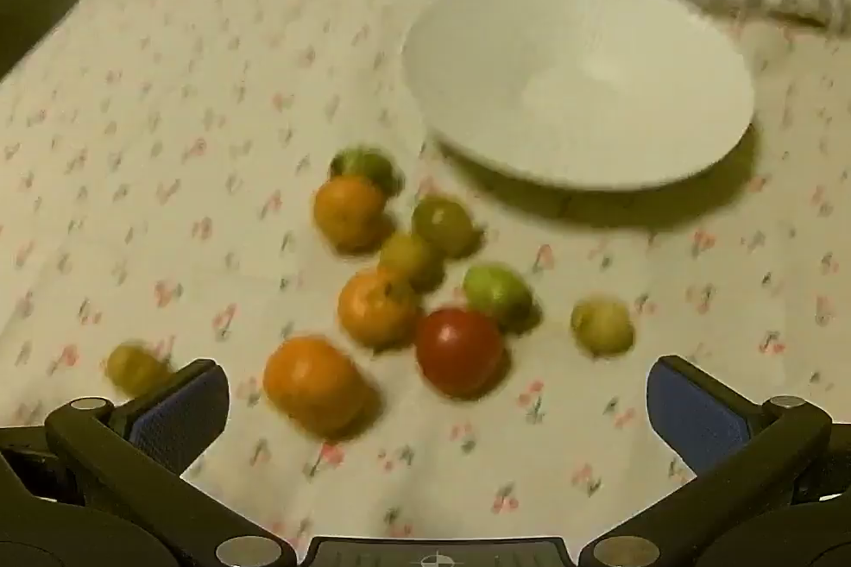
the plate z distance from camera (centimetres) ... 41.2
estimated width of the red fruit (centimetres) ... 3.8
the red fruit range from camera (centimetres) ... 26.3
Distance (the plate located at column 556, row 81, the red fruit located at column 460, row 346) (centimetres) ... 21.6
